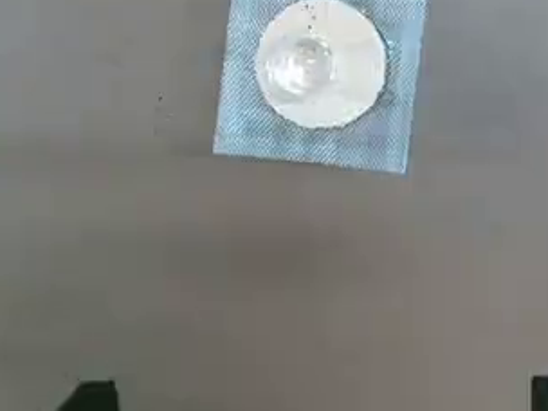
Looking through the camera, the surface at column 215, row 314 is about 62 centimeters away.
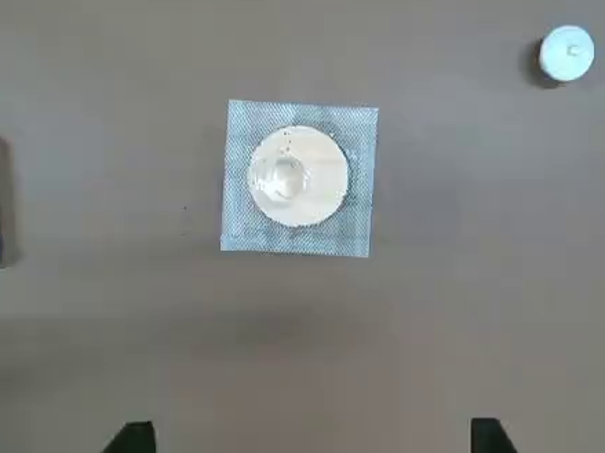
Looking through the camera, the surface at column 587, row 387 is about 56 centimeters away.
